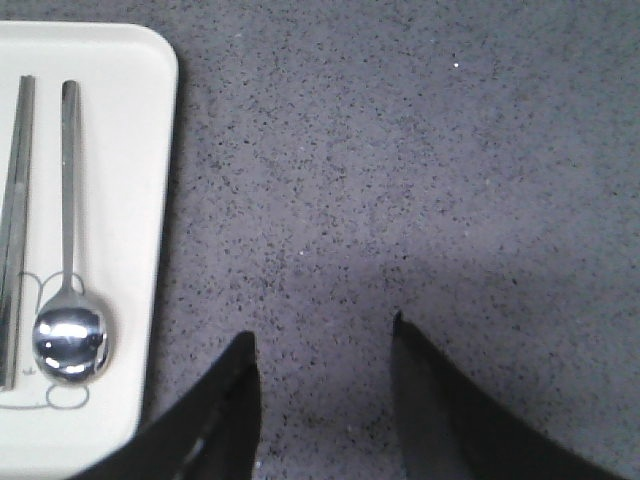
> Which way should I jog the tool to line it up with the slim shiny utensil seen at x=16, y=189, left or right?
left
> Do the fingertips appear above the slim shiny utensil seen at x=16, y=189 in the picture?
no
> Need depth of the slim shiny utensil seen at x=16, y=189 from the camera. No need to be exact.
about 28 cm
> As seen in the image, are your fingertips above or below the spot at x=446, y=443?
above
